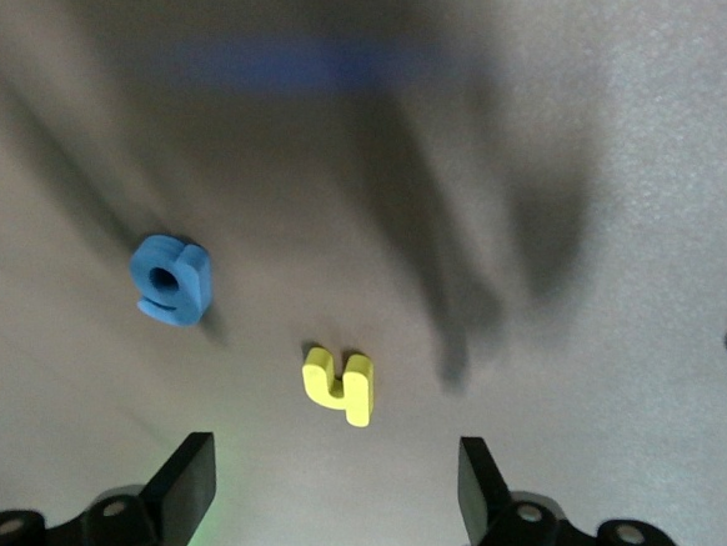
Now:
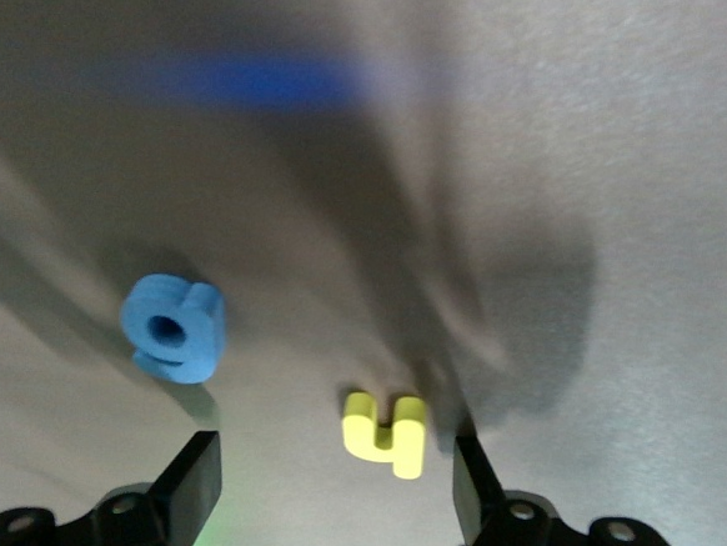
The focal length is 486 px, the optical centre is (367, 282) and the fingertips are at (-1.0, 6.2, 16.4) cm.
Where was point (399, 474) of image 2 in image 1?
[351, 421]
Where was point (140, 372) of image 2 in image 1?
[144, 312]
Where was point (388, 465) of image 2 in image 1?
[342, 412]
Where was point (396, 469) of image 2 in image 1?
[349, 416]
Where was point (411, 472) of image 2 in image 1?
[361, 420]
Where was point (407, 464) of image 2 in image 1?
[357, 412]
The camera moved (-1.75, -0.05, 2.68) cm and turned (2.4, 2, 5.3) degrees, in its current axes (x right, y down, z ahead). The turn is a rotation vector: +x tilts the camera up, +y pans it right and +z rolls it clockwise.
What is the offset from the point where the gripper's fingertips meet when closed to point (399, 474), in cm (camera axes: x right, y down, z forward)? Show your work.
Same point in image 1: (351, 421)
Lens distortion: small
Without the rotation = (351, 421) rotated by (-2.4, -2, -5.3) degrees = (348, 445)
Parallax in x = 348 − 399 = -51 px
Pixels from centre = 348 − 367 = -19 px
Depth = (focal length × move right − pixels from centre × move ahead) / parallax = (486 × (-1.75) − (-19) × 2.68) / (-51) = (-850.5 − (-50.92)) / (-51) = -799.58 / (-51) = 15.7 cm
Right of the camera = (x − centre x) × depth / focal length = (399 − 367) × 15.7 / 486 = 1.0 cm
Down from the camera = (y − centre y) × depth / focal length = (474 − 282) × 15.7 / 486 = 6.2 cm
From the fingertips = (right, down, depth) − fingertips = (1.0, 6.2, 15.7) − (-1.0, 6.2, 16.4) = (2.0, 0.0, -0.7) cm
Is that point where the fingertips would close? maybe
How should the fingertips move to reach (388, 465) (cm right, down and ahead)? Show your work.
Same point in image 1: (342, 412)
Lens distortion: small
Without the rotation = (342, 412) rotated by (-2.4, -2, -5.3) degrees = (338, 437)
Parallax in x = 338 − 388 = -50 px
Pixels from centre = 338 − 367 = -29 px
Depth = (focal length × move right − pixels from centre × move ahead) / parallax = (486 × (-1.75) − (-29) × 2.68) / (-50) = (-850.5 − (-77.72)) / (-50) = -772.78 / (-50) = 15.5 cm
Right of the camera = (x − centre x) × depth / focal length = (388 − 367) × 15.5 / 486 = 0.7 cm
Down from the camera = (y − centre y) × depth / focal length = (465 − 282) × 15.5 / 486 = 5.8 cm
From the fingertips = (right, down, depth) − fingertips = (0.7, 5.8, 15.5) − (-1.0, 6.2, 16.4) = (1.7, -0.4, -0.9) cm
Is that point where the fingertips would close? yes
